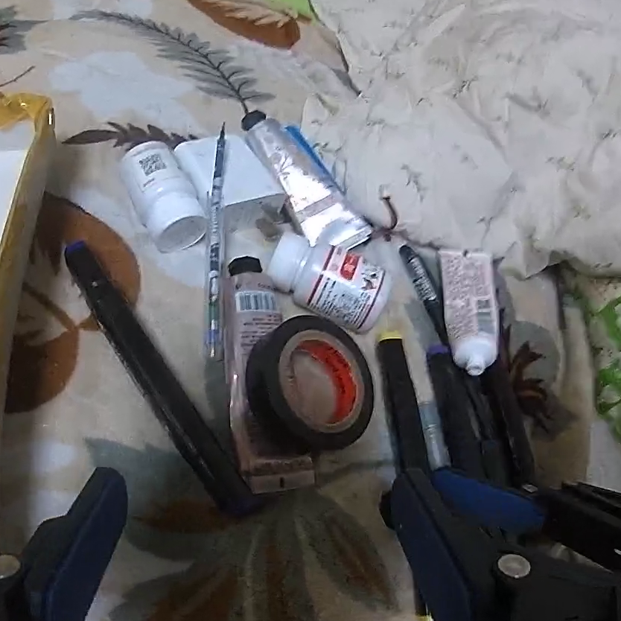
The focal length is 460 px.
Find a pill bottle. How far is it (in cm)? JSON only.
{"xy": [161, 191], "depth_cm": 21.3}
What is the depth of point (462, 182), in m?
0.267
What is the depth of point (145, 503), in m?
0.169
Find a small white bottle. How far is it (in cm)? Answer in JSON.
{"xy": [336, 282], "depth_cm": 21.3}
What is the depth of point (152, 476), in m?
0.175
